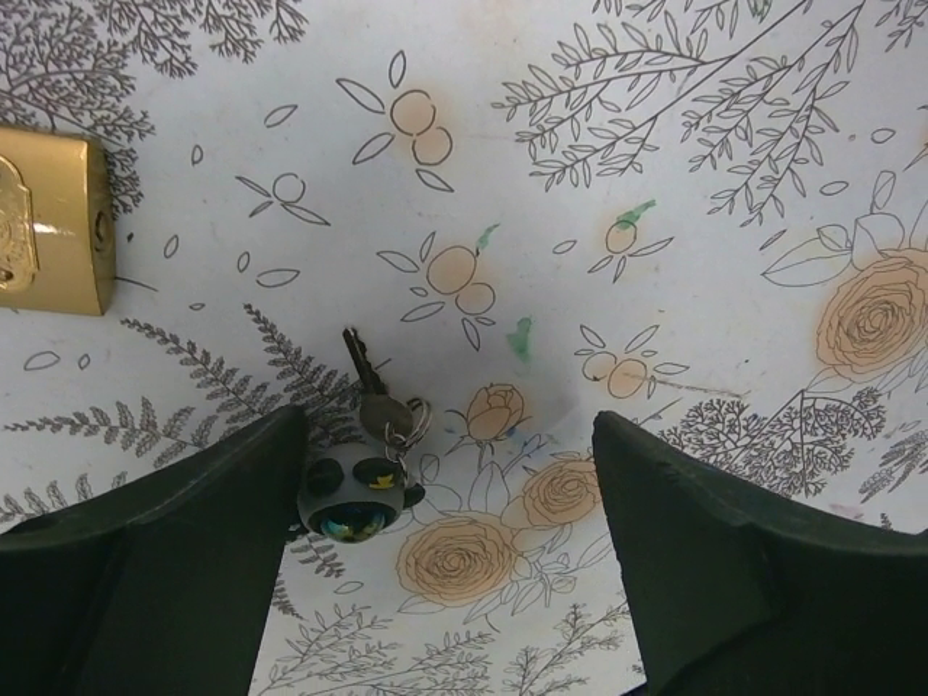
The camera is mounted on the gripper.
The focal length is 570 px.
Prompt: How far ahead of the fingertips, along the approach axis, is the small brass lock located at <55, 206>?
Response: 0.9 cm.

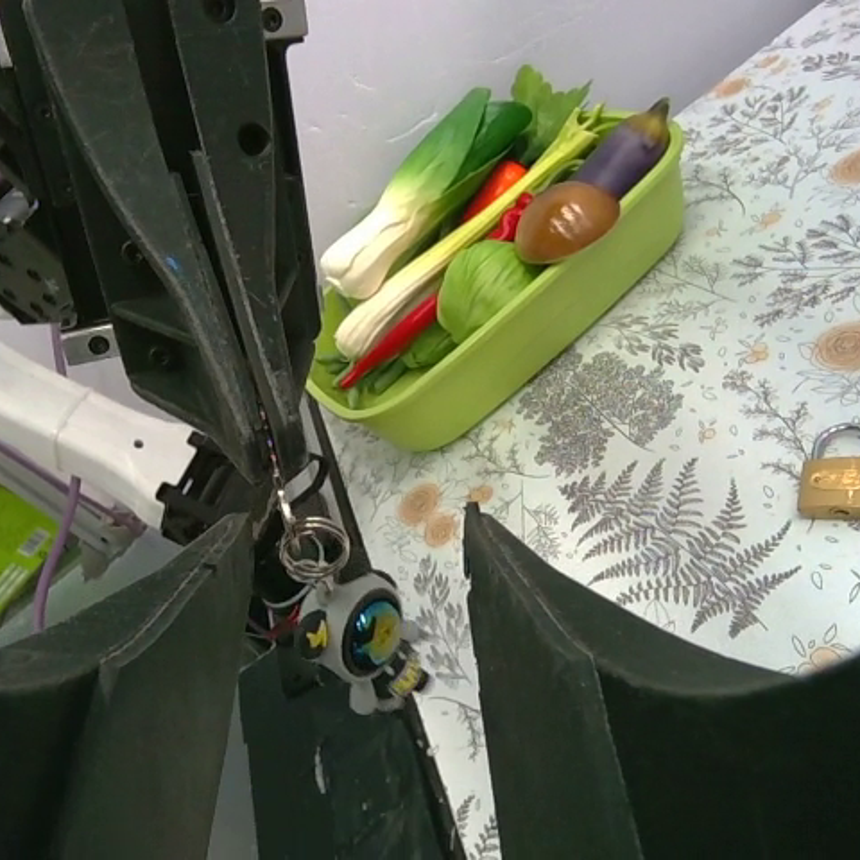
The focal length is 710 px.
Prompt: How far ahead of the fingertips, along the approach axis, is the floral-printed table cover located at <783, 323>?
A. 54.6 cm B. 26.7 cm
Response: B

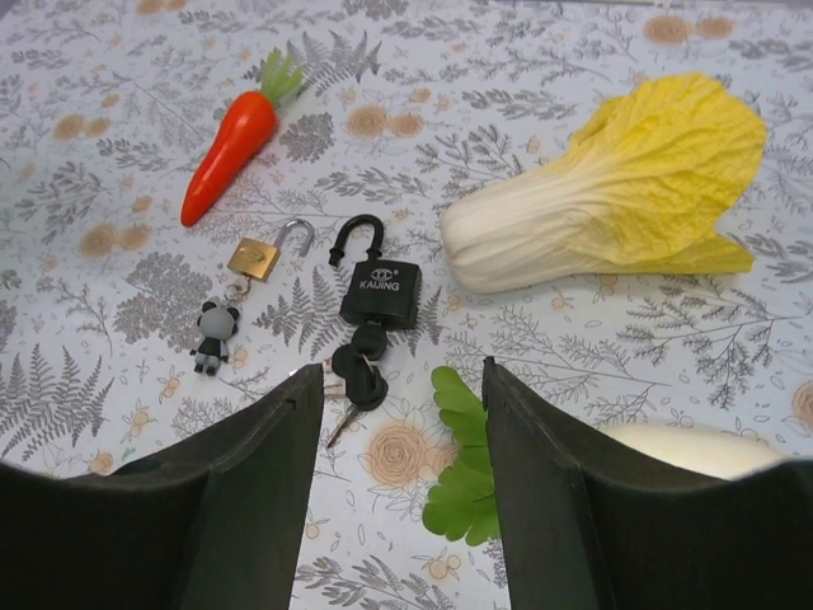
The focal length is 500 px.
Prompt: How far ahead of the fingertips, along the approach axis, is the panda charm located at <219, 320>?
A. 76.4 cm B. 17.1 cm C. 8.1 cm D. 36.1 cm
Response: B

